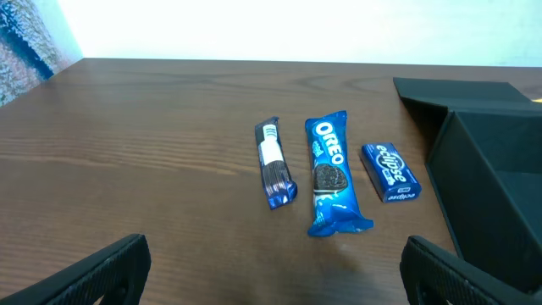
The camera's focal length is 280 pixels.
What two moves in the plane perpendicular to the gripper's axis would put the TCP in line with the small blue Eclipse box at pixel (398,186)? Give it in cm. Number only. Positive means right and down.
(13.1, 8.5)

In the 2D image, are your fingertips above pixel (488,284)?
yes

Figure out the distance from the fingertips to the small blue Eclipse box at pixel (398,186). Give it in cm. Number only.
23.0

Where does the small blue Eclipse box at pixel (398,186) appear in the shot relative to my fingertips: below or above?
above

